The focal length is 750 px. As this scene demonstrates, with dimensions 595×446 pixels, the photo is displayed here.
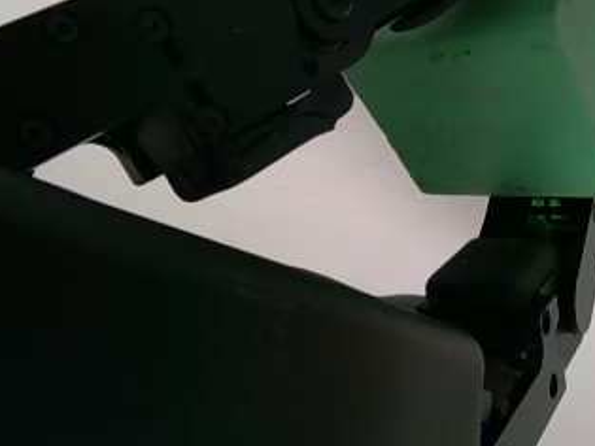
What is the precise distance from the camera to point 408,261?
34.8cm

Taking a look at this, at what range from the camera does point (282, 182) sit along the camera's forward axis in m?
0.329

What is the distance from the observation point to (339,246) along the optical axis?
1.205 feet

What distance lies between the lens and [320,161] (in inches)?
11.82

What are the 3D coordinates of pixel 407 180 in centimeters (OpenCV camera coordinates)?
(4.2, -1.6, 28.4)

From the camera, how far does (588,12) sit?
11.5 centimetres

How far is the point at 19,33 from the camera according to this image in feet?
0.255

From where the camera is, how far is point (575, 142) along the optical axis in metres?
0.122

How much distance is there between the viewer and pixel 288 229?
37.4 cm
